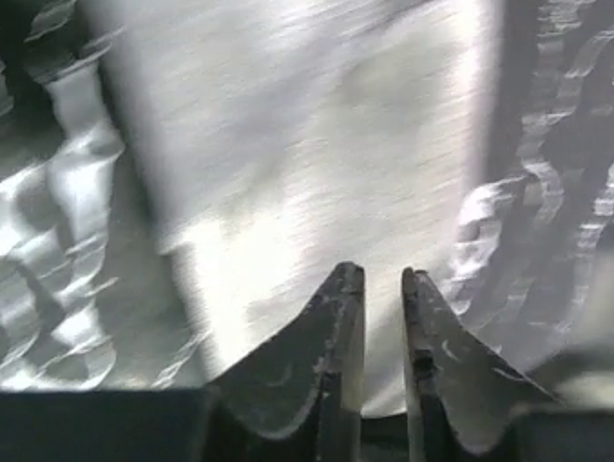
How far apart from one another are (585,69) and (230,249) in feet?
0.54

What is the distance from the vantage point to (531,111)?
26.1 centimetres

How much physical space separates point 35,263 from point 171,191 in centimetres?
3.6

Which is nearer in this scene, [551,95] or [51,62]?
[51,62]

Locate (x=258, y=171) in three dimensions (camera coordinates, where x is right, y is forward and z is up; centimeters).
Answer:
(-1.2, 18.5, 1.6)

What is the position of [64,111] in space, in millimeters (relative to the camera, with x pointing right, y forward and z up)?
(-53, 162, 27)

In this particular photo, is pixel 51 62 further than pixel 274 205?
No

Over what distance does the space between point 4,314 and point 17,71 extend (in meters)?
0.06

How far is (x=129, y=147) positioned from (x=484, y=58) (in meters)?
0.12

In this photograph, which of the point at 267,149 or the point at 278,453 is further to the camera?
the point at 267,149

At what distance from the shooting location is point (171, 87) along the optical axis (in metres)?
0.16

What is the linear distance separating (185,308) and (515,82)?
139mm

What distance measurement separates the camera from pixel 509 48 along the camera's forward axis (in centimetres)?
23.7

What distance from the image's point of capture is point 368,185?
21.4 centimetres

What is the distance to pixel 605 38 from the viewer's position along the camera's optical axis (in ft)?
0.88

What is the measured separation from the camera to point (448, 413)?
7.4cm

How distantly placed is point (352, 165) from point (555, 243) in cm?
15.6

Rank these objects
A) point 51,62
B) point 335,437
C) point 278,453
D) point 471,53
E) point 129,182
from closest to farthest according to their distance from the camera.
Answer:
point 278,453, point 335,437, point 51,62, point 129,182, point 471,53

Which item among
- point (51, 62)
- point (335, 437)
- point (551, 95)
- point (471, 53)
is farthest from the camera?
point (551, 95)

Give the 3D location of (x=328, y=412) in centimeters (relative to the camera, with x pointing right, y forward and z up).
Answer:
(0.3, 7.7, -1.9)

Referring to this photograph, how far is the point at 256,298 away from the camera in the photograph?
0.21 m

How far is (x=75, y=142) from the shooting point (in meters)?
0.17

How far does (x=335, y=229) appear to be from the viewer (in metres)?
0.21
